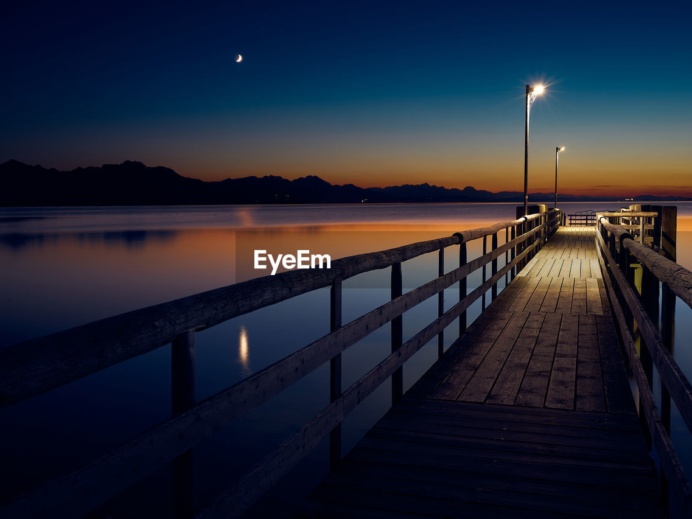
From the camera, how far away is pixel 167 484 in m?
6.82

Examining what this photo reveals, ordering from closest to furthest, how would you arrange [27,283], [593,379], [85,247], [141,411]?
[593,379] < [141,411] < [27,283] < [85,247]

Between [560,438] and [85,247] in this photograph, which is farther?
[85,247]

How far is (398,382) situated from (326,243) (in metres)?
39.7

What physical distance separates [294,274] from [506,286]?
907cm

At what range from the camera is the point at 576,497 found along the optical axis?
3.04m

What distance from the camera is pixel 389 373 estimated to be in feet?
13.9

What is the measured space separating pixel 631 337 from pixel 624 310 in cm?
147

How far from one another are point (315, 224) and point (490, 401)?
75.0 meters

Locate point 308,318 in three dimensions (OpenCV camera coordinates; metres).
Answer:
(-1.06, 1.69, 16.28)

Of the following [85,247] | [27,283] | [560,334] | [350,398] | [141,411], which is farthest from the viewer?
[85,247]

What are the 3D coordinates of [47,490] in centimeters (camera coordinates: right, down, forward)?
(-70, 54, 133)

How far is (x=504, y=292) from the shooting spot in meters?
10.5

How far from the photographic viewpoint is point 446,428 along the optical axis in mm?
4090

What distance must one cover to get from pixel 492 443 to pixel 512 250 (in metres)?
9.70

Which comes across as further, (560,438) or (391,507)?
(560,438)

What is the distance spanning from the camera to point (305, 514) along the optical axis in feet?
9.61

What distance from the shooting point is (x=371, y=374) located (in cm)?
385

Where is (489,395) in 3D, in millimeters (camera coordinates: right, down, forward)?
(1219, 1157, 4799)

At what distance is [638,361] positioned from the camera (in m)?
3.78

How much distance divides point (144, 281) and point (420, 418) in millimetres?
21753

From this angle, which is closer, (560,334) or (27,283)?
(560,334)

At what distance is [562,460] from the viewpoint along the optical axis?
3.51 m
